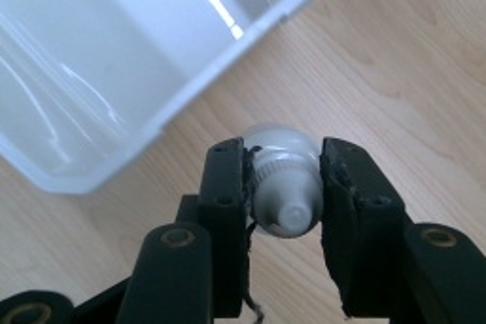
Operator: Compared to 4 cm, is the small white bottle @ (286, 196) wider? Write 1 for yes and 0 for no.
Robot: 0
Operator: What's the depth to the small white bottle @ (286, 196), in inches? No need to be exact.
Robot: 4 in
